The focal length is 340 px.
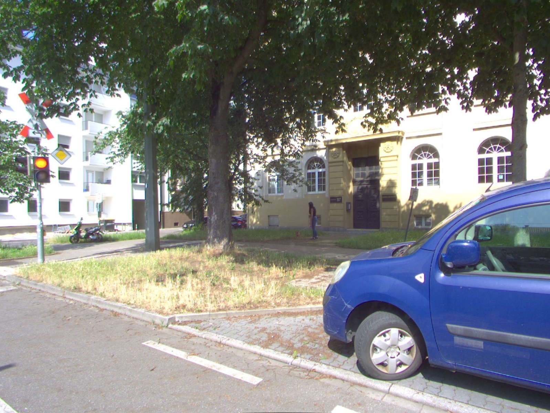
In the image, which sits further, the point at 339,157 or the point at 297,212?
the point at 297,212

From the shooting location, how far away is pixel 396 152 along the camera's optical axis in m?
18.6

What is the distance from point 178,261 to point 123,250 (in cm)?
454

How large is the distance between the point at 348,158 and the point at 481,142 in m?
7.09

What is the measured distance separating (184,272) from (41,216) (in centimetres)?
2816

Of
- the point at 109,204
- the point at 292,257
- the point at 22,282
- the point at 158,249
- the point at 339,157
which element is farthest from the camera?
the point at 109,204

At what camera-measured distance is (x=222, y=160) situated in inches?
391

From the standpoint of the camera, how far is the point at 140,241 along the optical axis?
16.8 m

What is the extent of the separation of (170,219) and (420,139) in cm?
2787

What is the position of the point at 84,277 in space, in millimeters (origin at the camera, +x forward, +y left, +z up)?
(6658, 3730, -1334)

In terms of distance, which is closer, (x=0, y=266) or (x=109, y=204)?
(x=0, y=266)

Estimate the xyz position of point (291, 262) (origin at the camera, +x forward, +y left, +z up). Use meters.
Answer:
(8.50, -0.41, -1.35)

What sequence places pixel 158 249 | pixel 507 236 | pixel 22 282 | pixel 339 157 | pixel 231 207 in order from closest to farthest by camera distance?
pixel 507 236, pixel 22 282, pixel 231 207, pixel 158 249, pixel 339 157

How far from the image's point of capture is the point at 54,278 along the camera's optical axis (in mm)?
6993

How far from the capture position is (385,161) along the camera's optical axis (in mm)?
18967

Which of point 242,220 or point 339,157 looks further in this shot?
point 242,220

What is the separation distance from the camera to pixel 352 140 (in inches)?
782

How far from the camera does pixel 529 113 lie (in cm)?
579

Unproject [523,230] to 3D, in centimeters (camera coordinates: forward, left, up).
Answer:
(234, -175, -16)

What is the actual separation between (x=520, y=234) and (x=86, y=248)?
1549 centimetres

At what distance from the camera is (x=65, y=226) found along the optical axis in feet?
97.7

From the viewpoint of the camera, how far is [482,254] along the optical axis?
2490mm

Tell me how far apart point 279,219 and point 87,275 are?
1702 centimetres
